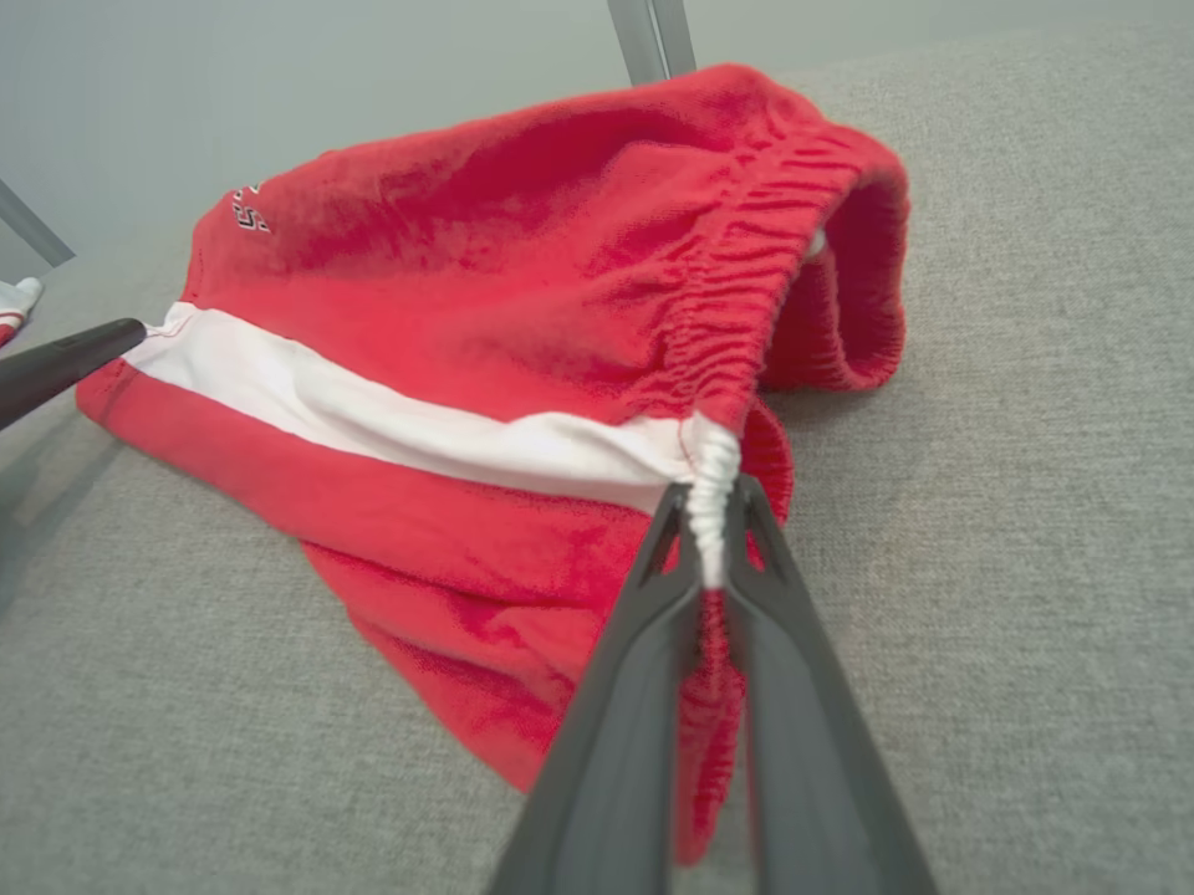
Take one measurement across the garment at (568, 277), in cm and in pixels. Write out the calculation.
True size ~ 16.5 cm
Opposite edges: (315, 567), (750, 70)
Apparent size = sqrt((750 - 315)**2 + (567 - 70)**2) = 660 px
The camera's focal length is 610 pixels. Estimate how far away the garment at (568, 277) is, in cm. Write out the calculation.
Distance from the camera = focal length * true size / apparent size = 610 * 16.5 / 660 = 15.2 cm
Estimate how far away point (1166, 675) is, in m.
0.108
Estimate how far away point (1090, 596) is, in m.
0.119
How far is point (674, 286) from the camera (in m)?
0.118
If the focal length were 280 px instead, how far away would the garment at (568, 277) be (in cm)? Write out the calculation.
Distance from the camera = focal length * true size / apparent size = 280 * 16.5 / 660 = 7.0 cm
